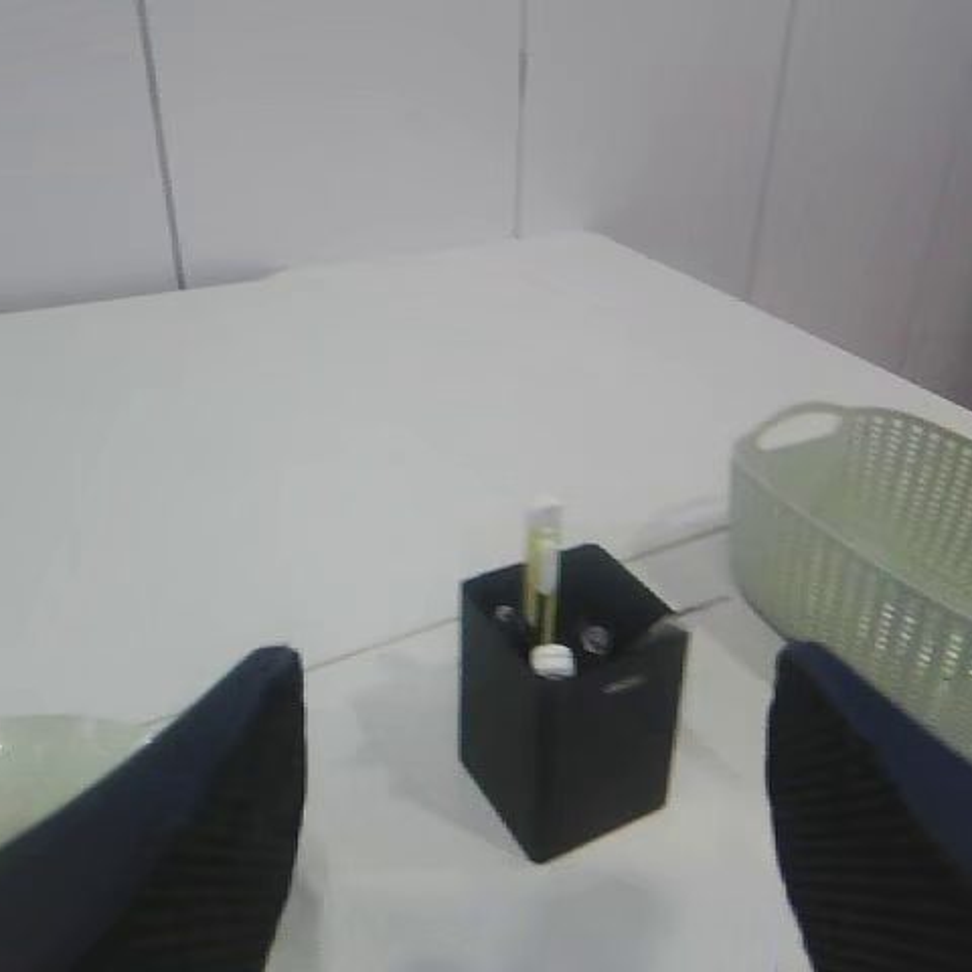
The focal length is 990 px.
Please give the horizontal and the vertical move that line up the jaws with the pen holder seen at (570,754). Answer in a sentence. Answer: Translate 0.016 metres to the right and 0.185 metres down.
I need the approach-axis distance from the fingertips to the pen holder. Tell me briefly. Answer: 0.231 metres in the pointing direction.
